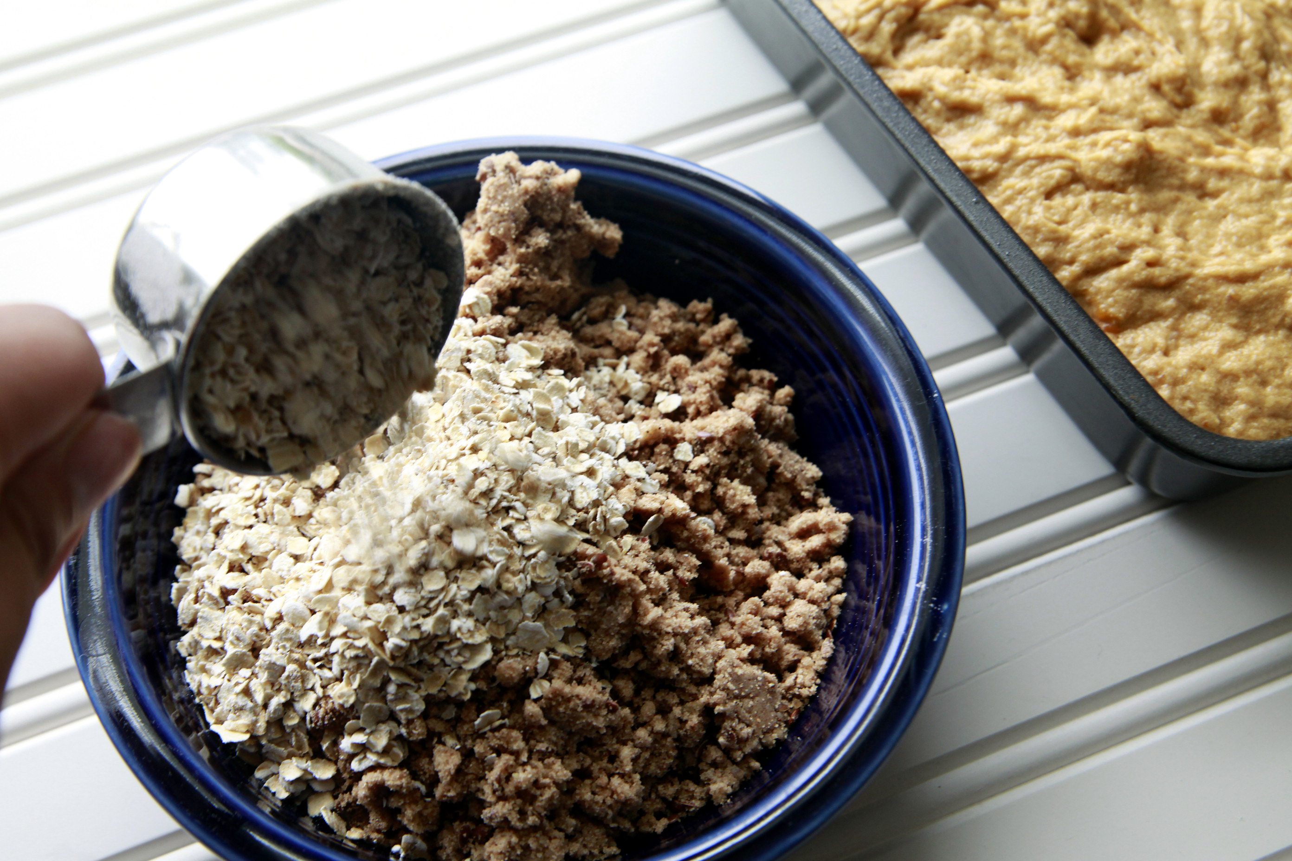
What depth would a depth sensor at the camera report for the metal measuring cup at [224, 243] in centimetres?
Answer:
approx. 23.8 cm
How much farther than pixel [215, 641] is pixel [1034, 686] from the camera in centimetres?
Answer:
approx. 4.7 cm
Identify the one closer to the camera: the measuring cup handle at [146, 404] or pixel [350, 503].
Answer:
the measuring cup handle at [146, 404]
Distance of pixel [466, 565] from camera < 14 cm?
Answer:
no
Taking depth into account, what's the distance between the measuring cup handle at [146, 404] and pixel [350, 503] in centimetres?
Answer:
approx. 5.9 cm
